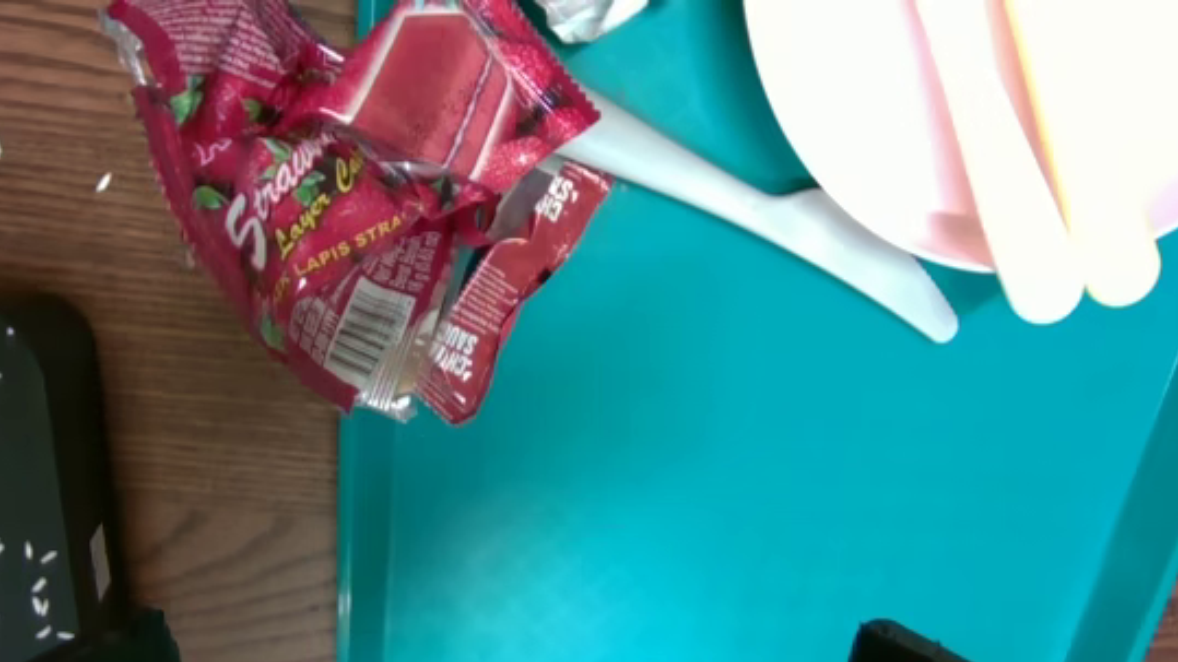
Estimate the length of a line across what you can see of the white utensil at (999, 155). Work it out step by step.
Real size ≈ 1.7 cm
Opposite edges: (966, 168), (1028, 146)
Apparent size = √((1028 − 966)² + (168 − 146)²) = 66 px
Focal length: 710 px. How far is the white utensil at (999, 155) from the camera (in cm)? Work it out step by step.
Depth = focal length × real size / apparent size = 710 × 1.7 / 66 = 18.3 cm
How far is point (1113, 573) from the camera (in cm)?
26.9
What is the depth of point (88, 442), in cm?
21.9
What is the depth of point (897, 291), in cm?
22.8
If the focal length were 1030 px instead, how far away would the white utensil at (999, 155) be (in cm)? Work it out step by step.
Depth = focal length × real size / apparent size = 1030 × 1.7 / 66 = 26.5 cm
